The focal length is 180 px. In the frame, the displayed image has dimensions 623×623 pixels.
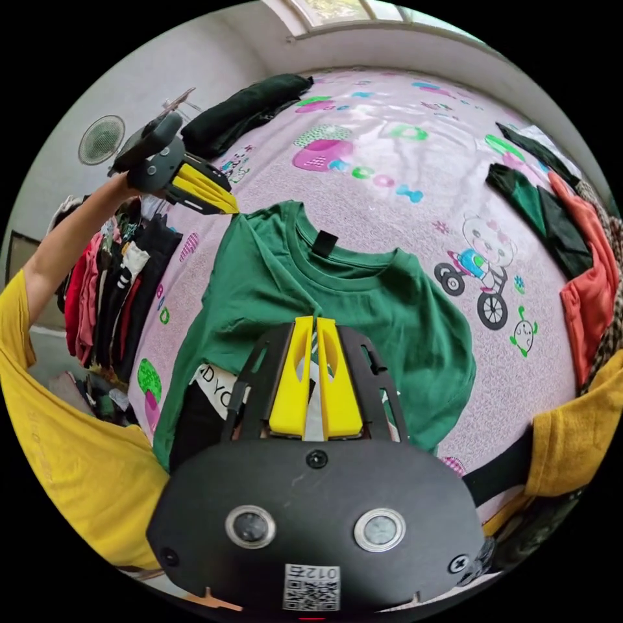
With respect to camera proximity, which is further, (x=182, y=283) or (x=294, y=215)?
(x=182, y=283)

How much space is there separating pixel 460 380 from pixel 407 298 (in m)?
0.126

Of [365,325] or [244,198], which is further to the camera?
[244,198]

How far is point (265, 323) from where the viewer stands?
276mm

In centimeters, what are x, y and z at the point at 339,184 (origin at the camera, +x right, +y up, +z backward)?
(5.2, 26.0, -30.1)

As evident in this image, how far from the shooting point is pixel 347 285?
10.20 inches

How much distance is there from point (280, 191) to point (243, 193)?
0.377 feet

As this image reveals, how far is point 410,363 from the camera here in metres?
0.207

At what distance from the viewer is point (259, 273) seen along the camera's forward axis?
0.302 m

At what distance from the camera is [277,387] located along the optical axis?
0.072 m

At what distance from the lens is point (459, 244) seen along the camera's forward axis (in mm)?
216

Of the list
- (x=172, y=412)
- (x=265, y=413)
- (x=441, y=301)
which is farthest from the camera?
(x=172, y=412)

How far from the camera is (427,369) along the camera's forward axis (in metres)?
0.194

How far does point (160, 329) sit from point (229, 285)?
11.00 inches

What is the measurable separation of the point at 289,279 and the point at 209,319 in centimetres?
17.4

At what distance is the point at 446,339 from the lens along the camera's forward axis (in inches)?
7.60

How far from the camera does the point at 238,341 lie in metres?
0.289

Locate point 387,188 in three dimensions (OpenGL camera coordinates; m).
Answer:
(0.137, 0.237, -0.270)

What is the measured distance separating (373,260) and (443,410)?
0.224 metres

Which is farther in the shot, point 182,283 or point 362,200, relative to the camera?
point 182,283

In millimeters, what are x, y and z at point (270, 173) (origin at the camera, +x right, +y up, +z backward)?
(-106, 359, -365)

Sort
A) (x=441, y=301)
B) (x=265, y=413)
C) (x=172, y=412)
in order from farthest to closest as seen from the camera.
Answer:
(x=172, y=412), (x=441, y=301), (x=265, y=413)

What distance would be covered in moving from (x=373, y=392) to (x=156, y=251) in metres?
0.687
